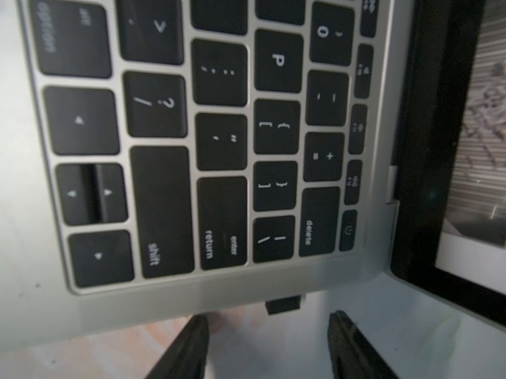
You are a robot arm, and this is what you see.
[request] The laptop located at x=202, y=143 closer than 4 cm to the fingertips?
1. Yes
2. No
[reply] 2
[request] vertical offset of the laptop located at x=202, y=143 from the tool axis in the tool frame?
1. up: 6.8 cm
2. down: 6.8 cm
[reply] 1
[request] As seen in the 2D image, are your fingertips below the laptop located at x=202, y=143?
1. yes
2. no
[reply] 1
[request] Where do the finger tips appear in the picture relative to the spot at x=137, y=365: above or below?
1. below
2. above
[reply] 2
